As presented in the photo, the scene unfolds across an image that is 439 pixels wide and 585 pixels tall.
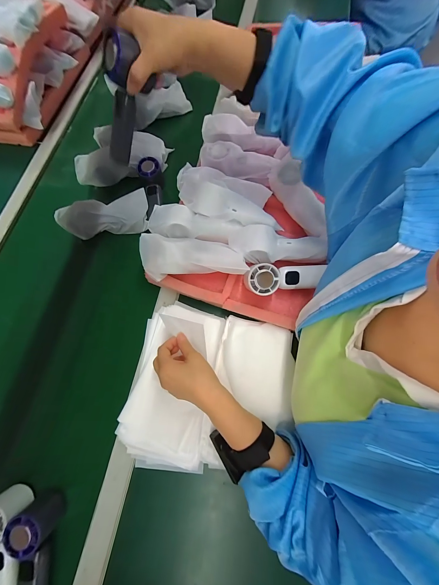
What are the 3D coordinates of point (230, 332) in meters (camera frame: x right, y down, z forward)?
(0.015, 0.076, 0.409)

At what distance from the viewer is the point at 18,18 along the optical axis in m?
0.534

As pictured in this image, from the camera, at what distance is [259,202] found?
0.482m

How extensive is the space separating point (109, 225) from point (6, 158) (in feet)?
1.421

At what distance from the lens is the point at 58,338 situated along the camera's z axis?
544mm

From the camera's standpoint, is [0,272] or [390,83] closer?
[390,83]

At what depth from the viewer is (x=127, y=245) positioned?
1.969 feet

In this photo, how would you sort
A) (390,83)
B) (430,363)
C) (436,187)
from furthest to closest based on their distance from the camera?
(390,83), (436,187), (430,363)

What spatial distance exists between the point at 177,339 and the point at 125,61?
1.267 feet

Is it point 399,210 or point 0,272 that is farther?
point 0,272

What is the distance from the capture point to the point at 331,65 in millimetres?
317

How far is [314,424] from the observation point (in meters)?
0.248

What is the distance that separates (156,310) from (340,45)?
0.450 meters

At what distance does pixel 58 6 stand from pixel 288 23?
2.472 feet

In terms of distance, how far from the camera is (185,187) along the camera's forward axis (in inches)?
17.20

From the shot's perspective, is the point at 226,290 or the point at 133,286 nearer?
the point at 226,290

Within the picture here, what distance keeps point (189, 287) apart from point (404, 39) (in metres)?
1.367

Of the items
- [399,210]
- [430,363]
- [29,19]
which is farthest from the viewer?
[29,19]

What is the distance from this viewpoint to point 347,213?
1.135ft

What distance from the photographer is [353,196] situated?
32.3 cm

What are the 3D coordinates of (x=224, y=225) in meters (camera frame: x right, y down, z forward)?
(0.005, -0.123, 0.447)

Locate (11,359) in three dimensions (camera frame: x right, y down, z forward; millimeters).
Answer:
(-483, 160, 477)

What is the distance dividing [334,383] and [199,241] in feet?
0.996
